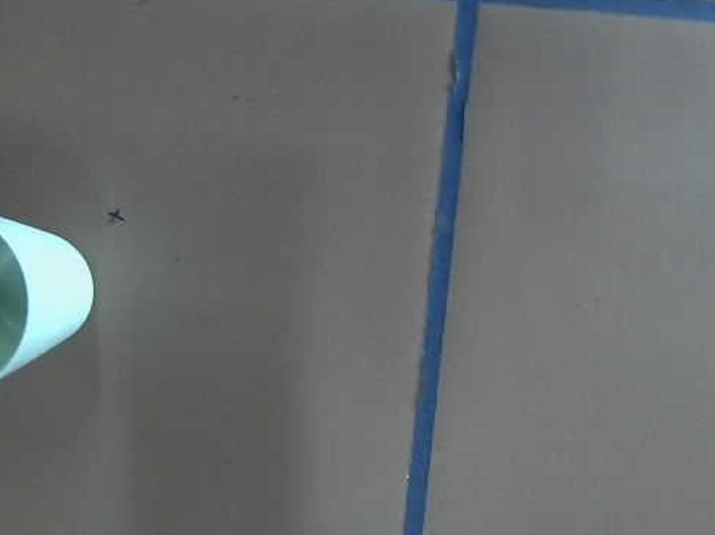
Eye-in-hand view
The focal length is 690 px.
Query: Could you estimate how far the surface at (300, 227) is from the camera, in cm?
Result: The distance between the lens and the surface at (300, 227) is 34.1 centimetres.
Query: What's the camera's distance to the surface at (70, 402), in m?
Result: The surface at (70, 402) sits 0.347 metres from the camera.
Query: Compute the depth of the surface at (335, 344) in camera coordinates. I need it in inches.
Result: Seen from the camera, the surface at (335, 344) lies at a depth of 13.4 inches.
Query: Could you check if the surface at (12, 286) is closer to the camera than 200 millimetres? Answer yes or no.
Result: No
